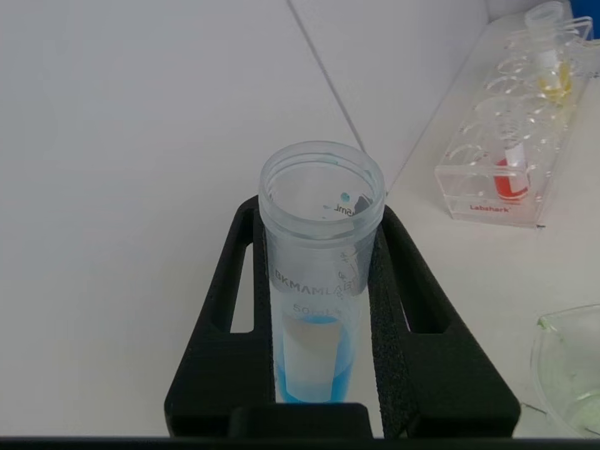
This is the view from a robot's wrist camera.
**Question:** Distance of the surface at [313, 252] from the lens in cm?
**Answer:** roughly 10.4 centimeters

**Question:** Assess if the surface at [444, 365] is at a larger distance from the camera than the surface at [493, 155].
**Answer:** nope

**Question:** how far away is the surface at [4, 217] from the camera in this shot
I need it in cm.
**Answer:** roughly 23.3 centimeters

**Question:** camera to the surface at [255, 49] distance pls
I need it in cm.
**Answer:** roughly 35.2 centimeters

